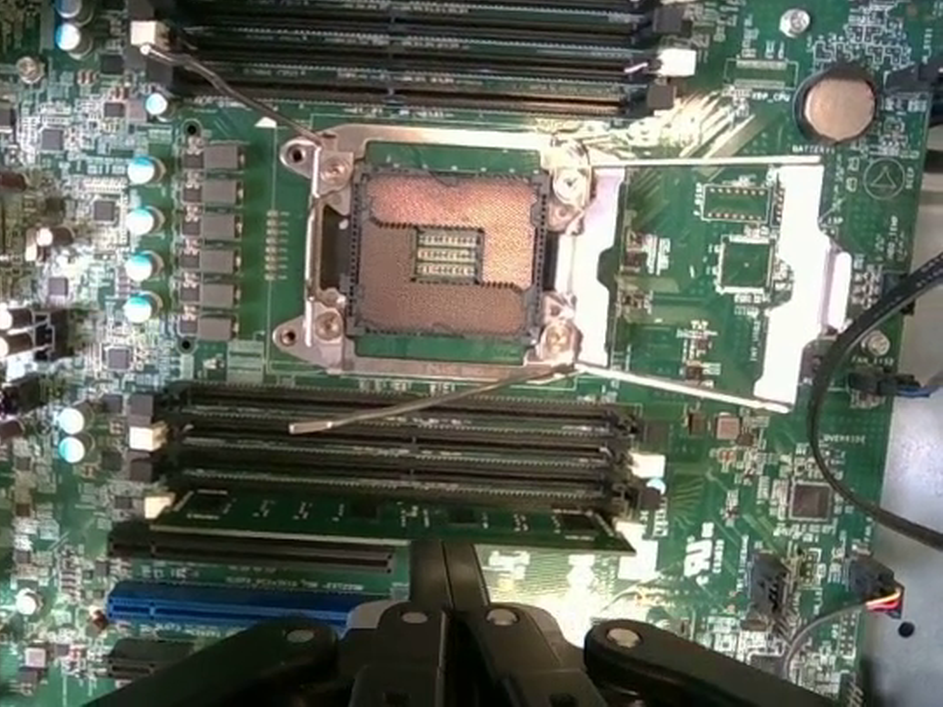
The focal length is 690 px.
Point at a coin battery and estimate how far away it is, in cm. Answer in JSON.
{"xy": [835, 104], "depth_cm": 20.2}
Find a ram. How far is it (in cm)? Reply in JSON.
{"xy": [364, 513], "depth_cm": 20.6}
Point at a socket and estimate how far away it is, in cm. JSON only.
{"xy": [436, 259], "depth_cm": 21.3}
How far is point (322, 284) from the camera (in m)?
0.213
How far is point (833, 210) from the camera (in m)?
0.210
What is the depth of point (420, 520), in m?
0.203
